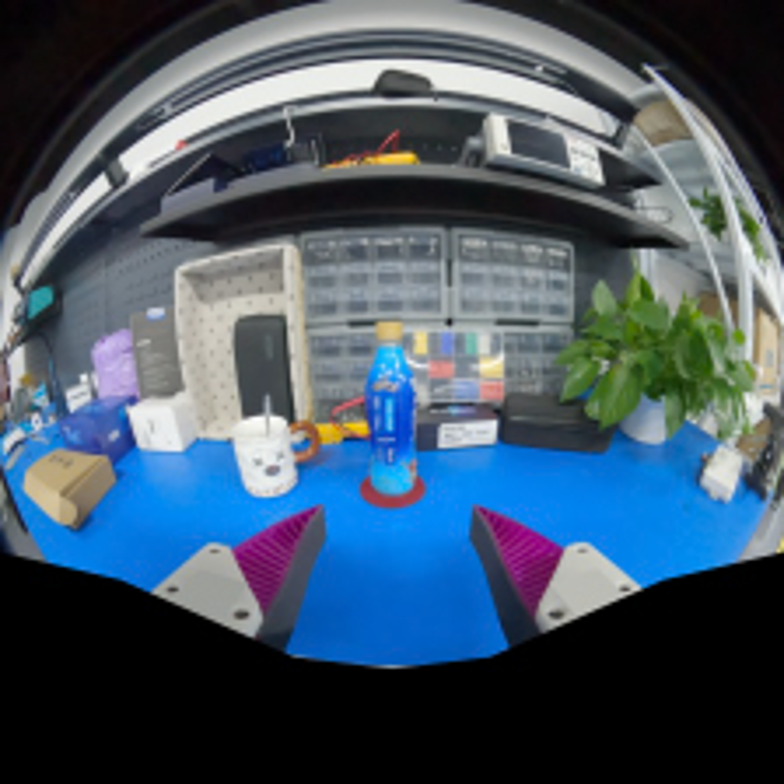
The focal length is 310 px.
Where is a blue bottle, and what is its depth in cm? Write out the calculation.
Location: (390, 397)
Edge pixels: (365, 409), (414, 409)
Span in pixels = 414 - 365 = 49 px
Physical span: about 5.8 cm
Depth = focal length * physical span / span in pixels = 310 * 5.8 / 49 = 36.7 cm
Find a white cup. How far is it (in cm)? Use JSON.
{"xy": [267, 460], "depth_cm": 35.8}
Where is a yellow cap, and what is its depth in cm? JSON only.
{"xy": [386, 330], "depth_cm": 34.4}
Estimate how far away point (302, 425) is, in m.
0.424
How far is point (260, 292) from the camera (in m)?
0.533
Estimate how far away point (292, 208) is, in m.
0.506
